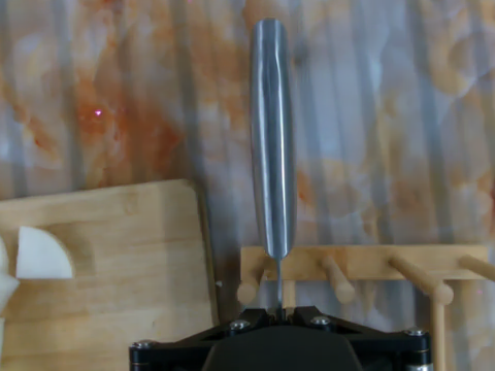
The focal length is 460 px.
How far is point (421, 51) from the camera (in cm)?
31.9
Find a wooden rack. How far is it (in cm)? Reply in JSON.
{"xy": [348, 263], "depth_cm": 30.2}
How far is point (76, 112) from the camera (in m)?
0.319
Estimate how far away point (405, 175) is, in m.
0.316
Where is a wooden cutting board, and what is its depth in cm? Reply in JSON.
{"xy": [137, 297], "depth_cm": 29.8}
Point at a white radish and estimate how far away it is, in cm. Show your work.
Location: (43, 256)
Opposite edges: (18, 253), (68, 253)
Size in pixels = 68 - 18 = 50 px
Actual size ~ 3.0 cm
Distance from the camera = focal length * actual size / size in pixels = 460 * 3.0 / 50 = 27.6 cm
